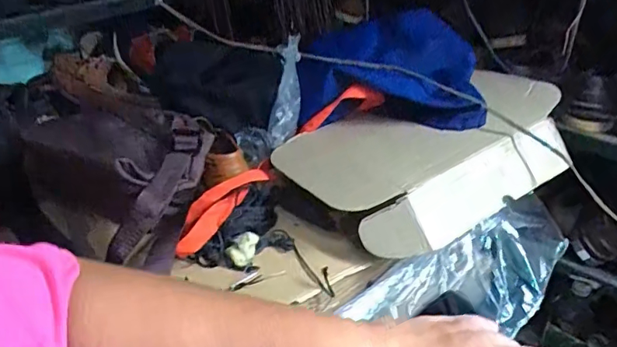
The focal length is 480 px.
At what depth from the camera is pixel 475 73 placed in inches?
27.92

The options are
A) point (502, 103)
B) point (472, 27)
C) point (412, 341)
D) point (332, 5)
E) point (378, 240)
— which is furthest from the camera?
point (332, 5)

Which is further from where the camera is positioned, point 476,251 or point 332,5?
point 332,5

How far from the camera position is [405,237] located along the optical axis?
0.52 meters

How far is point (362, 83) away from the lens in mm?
651

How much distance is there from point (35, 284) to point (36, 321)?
20 millimetres

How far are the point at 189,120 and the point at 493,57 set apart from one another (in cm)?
49.0

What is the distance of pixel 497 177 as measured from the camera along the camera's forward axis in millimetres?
573

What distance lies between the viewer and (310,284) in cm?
50.9

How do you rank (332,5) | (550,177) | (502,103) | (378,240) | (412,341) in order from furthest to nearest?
(332,5) > (502,103) > (550,177) > (378,240) > (412,341)

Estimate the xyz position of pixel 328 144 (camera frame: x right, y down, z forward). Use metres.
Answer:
(0.026, -0.038, 0.630)

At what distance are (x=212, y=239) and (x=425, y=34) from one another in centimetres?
44.1

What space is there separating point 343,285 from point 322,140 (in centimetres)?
19.6

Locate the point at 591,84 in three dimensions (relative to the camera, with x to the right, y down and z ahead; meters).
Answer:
(0.408, -0.128, 0.697)

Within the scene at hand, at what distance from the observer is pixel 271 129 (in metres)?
0.62

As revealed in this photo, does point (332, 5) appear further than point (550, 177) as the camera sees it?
Yes

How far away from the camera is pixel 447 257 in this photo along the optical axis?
1.969 feet

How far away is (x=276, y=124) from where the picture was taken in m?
0.62

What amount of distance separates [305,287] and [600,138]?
18.96 inches

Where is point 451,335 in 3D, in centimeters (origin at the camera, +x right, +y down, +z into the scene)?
(9.1, 10.3, 30.6)

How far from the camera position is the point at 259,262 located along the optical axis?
0.54m

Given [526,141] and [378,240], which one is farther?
[526,141]

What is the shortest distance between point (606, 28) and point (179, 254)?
0.66 m
